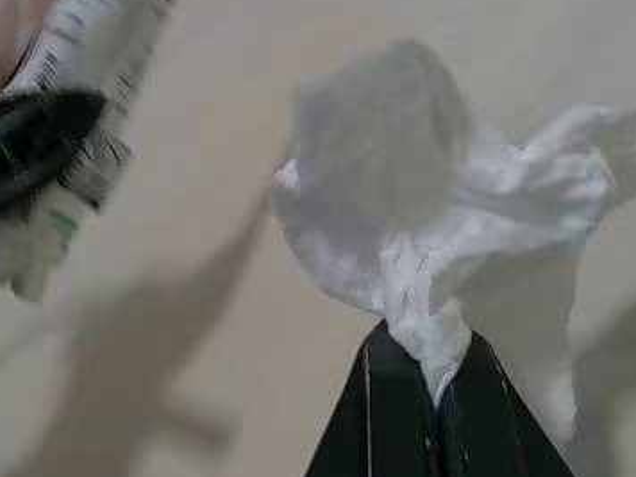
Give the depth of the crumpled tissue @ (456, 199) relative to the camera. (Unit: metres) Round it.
About 0.10 metres.

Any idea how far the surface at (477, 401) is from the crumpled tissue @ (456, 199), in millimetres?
About 36 millimetres.

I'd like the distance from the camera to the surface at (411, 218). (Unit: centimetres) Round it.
About 10 centimetres.

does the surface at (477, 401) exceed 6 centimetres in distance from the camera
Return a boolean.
True

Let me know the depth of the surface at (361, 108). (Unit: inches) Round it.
About 4 inches.

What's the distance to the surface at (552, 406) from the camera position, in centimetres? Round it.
About 12 centimetres.

